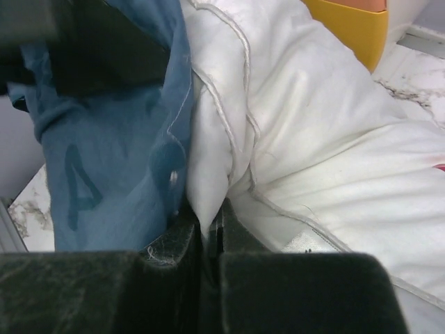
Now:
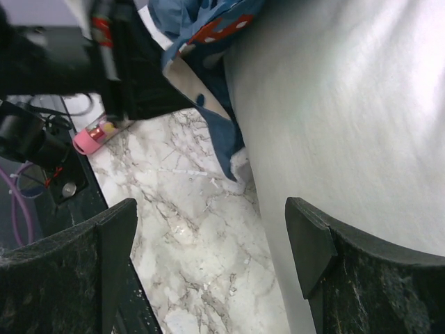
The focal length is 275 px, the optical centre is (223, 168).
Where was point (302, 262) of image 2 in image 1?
on the gripper
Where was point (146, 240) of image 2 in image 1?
out of view
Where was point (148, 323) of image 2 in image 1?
out of view
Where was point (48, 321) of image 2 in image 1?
on the gripper
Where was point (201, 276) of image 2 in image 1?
out of view
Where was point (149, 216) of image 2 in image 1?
out of view
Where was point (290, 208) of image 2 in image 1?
on the gripper
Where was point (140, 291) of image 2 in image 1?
out of view
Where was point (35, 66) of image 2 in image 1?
out of view
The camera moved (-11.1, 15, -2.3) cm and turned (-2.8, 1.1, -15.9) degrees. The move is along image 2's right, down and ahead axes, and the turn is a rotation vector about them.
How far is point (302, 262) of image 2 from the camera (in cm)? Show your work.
Same point in image 1: it moves with the camera, so can't triangulate
Depth ≈ 11.9 cm
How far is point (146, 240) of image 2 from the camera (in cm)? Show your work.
Same point in image 1: out of view, so can't triangulate
Depth ≈ 43.0 cm
